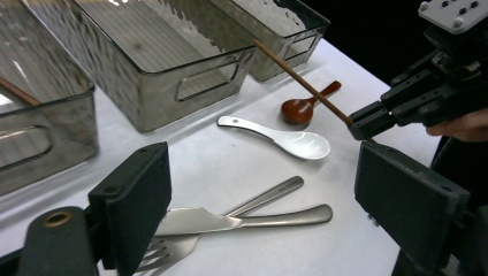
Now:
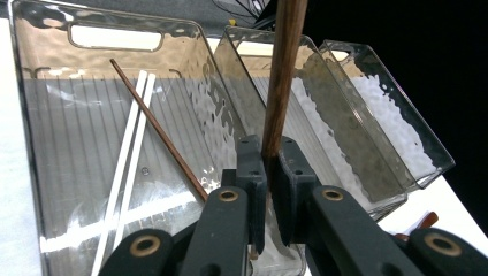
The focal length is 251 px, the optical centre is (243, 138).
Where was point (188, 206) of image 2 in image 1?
[1, 107]
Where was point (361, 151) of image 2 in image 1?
[216, 25]
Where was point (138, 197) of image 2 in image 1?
out of view
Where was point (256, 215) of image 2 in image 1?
on the gripper
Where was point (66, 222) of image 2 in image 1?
out of view
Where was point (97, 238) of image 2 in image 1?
out of view
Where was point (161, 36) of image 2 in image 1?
out of view
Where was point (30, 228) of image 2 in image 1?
out of view
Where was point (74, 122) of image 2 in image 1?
out of view
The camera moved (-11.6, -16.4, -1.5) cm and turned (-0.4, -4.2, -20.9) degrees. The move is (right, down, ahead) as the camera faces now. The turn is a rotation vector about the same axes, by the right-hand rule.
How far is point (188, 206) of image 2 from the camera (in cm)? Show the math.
Same point in image 1: (1, 107)
Lens distortion: small
Without the rotation = (1, 107) rotated by (0.4, 4.2, 20.9) degrees = (58, 31)
Parallax in y = 31 - 206 = -175 px
Pixels from centre = 31 - 138 = -107 px
Depth = (focal length * move down - pixels from centre * move ahead) / parallax = (251 * (-16.4) - (-107) * (-1.5)) / (-175) = (-4116.4 - 160.5) / (-175) = -4276.9 / (-175) = 24.4 cm
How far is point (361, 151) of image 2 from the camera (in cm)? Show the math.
Same point in image 1: (216, 25)
Lens distortion: small
Without the rotation = (216, 25) rotated by (0.4, 4.2, 20.9) degrees = (277, 24)
Parallax in y = 24 - 151 = -127 px
Pixels from centre = 24 - 138 = -114 px
Depth = (focal length * move down - pixels from centre * move ahead) / parallax = (251 * (-16.4) - (-114) * (-1.5)) / (-127) = (-4116.4 - 171) / (-127) = -4287.4 / (-127) = 33.8 cm
